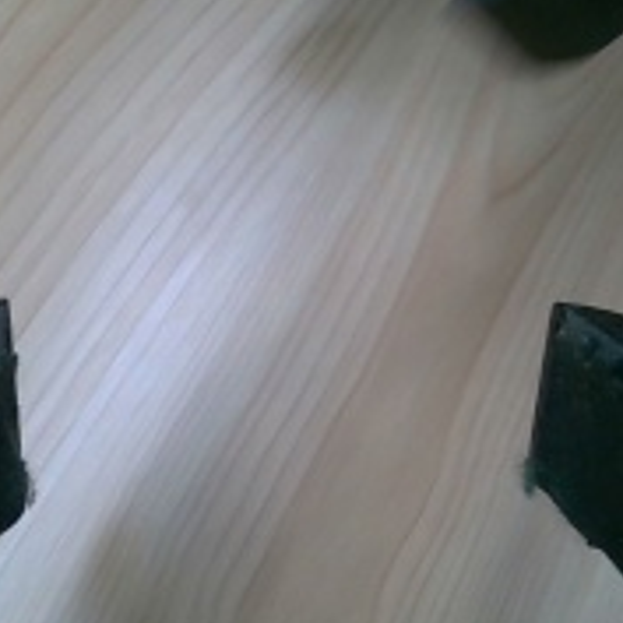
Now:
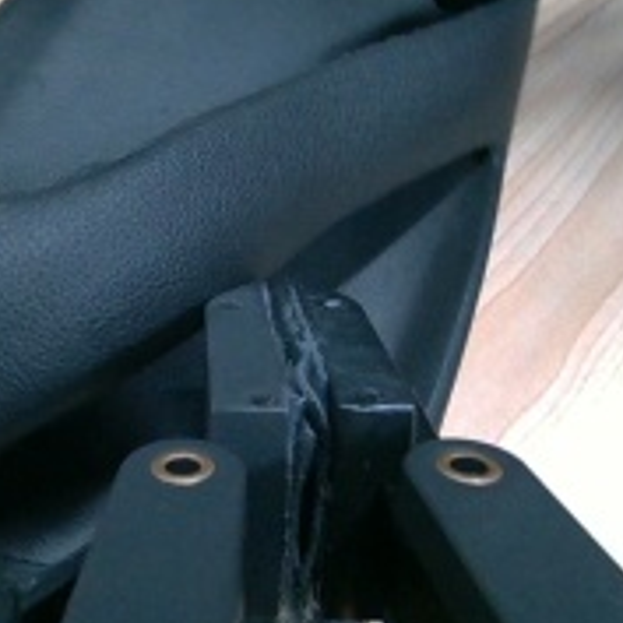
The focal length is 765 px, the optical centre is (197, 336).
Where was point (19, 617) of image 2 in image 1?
on the gripper
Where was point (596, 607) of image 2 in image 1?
on the gripper
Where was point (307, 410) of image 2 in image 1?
moved
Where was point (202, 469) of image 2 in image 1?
on the gripper
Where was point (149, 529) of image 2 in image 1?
on the gripper
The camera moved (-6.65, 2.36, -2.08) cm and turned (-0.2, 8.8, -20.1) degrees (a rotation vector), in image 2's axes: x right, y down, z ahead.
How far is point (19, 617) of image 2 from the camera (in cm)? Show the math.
Same point in image 1: it moves with the camera, so can't triangulate
Depth by eye ≈ 6.0 cm
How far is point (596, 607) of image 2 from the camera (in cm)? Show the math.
Same point in image 1: it moves with the camera, so can't triangulate
Depth by eye ≈ 5.5 cm
